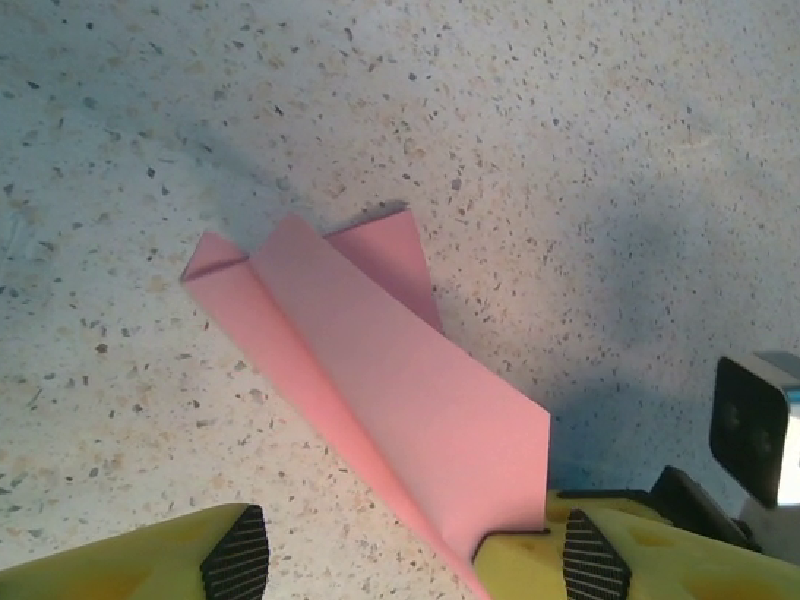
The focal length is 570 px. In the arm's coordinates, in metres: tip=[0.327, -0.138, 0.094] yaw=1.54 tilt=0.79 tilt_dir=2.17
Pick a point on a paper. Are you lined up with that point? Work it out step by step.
Paper: at (335, 316)
Going straight down, the gripper lands at: (229, 436)
Offset right in the image ≈ 0.027 m
Offset up in the image ≈ 0.034 m
Image right, in the arm's axes = (cos(yaw), sin(yaw)) = (cos(1.54), sin(1.54)) = (0.031, 1.000)
Image up, in the arm's axes = (-sin(yaw), cos(yaw)) = (-1.000, 0.031)
Move = offset right * image right + offset up * image up = 0.027 * (0.031, 1.000) + 0.034 * (-1.000, 0.031) = (-0.033, 0.028) m
New position = tip + move = (0.327, -0.138) + (-0.033, 0.028) = (0.294, -0.110) m
Length of the move = sqrt((-0.033)^2 + 0.028^2) = 0.043 m
Lined up (within 0.02 m)? 0.043 >= 0.02, so no
